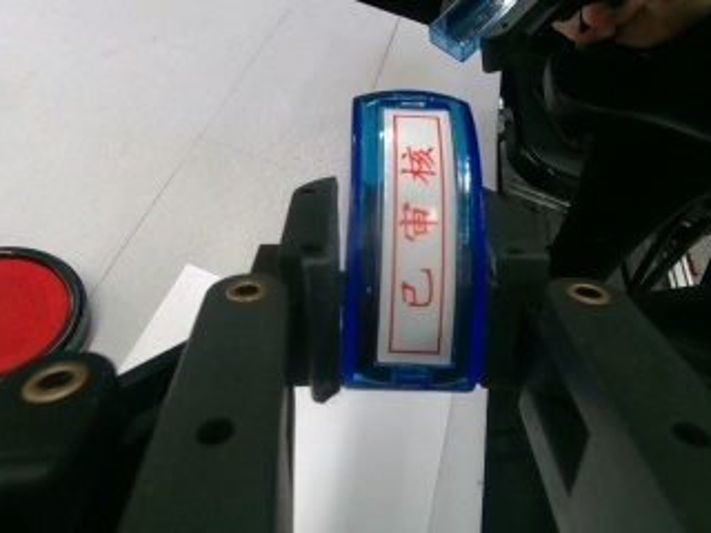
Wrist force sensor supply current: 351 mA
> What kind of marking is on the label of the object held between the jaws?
Red Chinese characters inside a red border
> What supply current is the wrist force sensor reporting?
The wrist force sensor reports a supply current of 351 mA.
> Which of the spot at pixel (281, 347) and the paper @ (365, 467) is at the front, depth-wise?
The spot at pixel (281, 347).
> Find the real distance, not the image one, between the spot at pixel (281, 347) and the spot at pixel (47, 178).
roughly 250mm
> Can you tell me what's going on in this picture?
A black gripper is holding a blue, partly see-through stamp over a pale surface with white paper, with a round red pad in a black case off to the left.
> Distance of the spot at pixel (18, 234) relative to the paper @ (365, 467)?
Looks like 198mm.
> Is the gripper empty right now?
No, it is holding a blue object with a white label.
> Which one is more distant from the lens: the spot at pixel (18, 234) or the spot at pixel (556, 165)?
Farther: the spot at pixel (556, 165)
